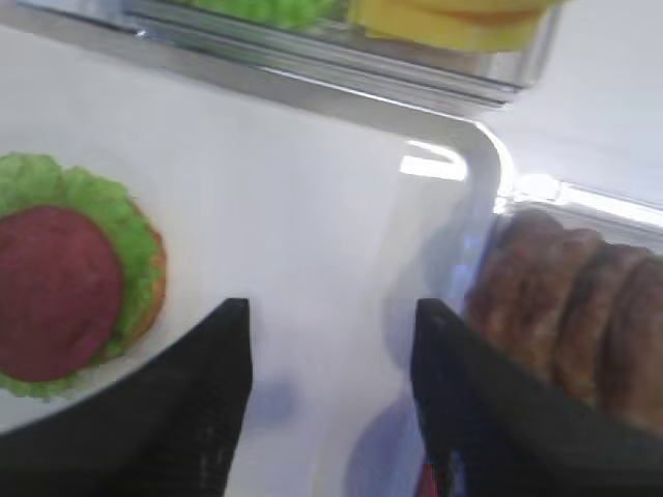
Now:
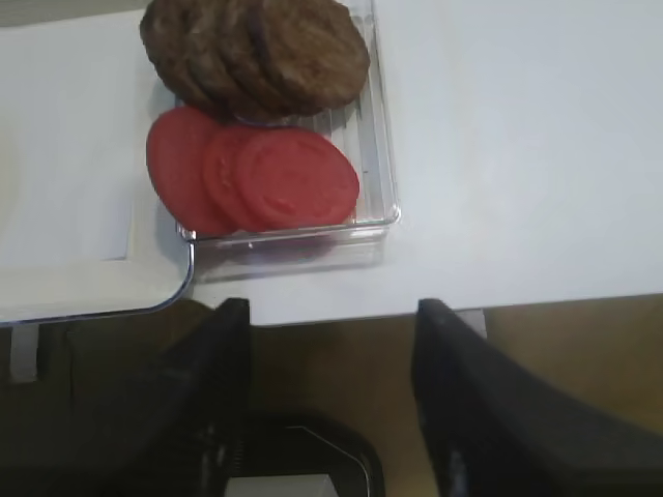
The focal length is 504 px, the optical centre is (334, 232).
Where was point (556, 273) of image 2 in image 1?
out of view
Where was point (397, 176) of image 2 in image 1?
out of view
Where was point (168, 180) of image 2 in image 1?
out of view
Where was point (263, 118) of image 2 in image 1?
hidden
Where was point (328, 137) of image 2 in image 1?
hidden
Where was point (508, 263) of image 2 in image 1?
out of view
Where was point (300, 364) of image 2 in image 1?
hidden
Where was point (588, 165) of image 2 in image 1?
out of view
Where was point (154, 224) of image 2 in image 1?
[352, 470]
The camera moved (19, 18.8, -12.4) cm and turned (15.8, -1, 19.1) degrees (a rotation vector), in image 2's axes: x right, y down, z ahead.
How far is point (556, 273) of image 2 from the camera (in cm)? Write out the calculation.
In image 1: out of view, so can't triangulate
Estimated depth ~ 32.4 cm
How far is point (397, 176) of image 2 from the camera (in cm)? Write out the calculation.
In image 1: out of view, so can't triangulate
Estimated depth ~ 34.9 cm
